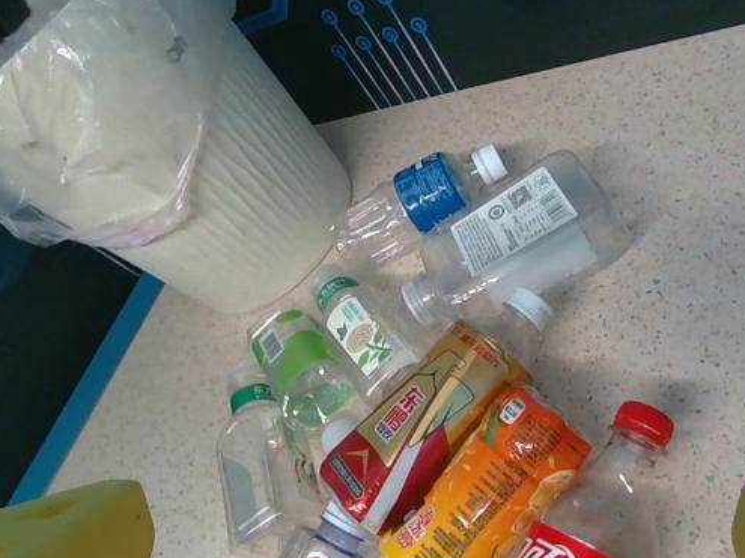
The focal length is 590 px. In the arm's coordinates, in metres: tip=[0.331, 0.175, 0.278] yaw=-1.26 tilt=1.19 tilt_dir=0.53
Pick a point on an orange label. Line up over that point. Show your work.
Orange label: pixel (516, 460)
Spot straight below the gripper: below the image
Error right in the image ≈ -0.064 m
Error up in the image ≈ 0.096 m
Image right, in the arm's axes = (cos(yaw), sin(yaw)) = (cos(-1.26), sin(-1.26)) = (0.306, -0.952)
Image up, in the arm's axes = (-sin(yaw), cos(yaw)) = (0.952, 0.306)
Move = error right × image right + error up × image up = -0.064 × (0.306, -0.952) + 0.096 × (0.952, 0.306) = (0.072, 0.090) m
Target = tip + move = (0.331, 0.175) + (0.072, 0.090) = (0.403, 0.265) m
Length of the move = √(0.072² + 0.090²) = 0.115 m
Lined up before the move (within 0.02 m)? 0.115 ≥ 0.02, so no
